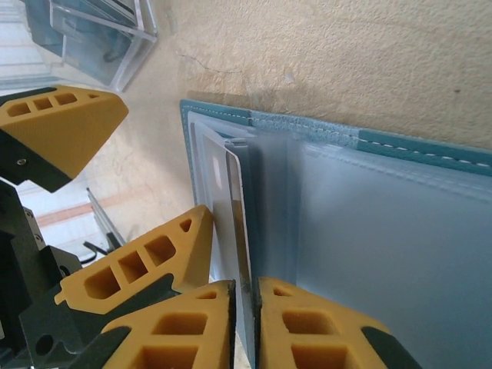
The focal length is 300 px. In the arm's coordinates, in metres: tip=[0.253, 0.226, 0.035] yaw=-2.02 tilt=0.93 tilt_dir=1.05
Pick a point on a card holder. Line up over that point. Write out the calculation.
Card holder: at (415, 147)
Where the gripper would land: (303, 261)
Offset right in the picture ≈ 0.030 m
Offset up in the picture ≈ 0.049 m
Picture right, in the arm's axes = (cos(yaw), sin(yaw)) = (cos(-2.02), sin(-2.02)) = (-0.434, -0.901)
Picture up, in the arm's axes = (-sin(yaw), cos(yaw)) = (0.901, -0.434)
Move = offset right × picture right + offset up × picture up = 0.030 × (-0.434, -0.901) + 0.049 × (0.901, -0.434) = (0.031, -0.048) m
New position = tip + move = (0.253, 0.226) + (0.031, -0.048) = (0.284, 0.178) m
Length of the move = √(0.031² + (-0.048)²) = 0.057 m
Lined up before the move (within 0.02 m)? 0.057 ≥ 0.02, so no
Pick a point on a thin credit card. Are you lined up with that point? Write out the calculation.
Thin credit card: at (239, 208)
Where the gripper would land: (303, 261)
Offset right in the picture ≈ -0.016 m
Offset up in the picture ≈ 0.019 m
Picture right, in the arm's axes = (cos(yaw), sin(yaw)) = (cos(-2.02), sin(-2.02)) = (-0.434, -0.901)
Picture up, in the arm's axes = (-sin(yaw), cos(yaw)) = (0.901, -0.434)
Move = offset right × picture right + offset up × picture up = -0.016 × (-0.434, -0.901) + 0.019 × (0.901, -0.434) = (0.024, 0.006) m
New position = tip + move = (0.253, 0.226) + (0.024, 0.006) = (0.277, 0.232) m
Length of the move = √(0.024² + 0.006²) = 0.025 m
Lined up (within 0.02 m)? 0.025 ≥ 0.02, so no
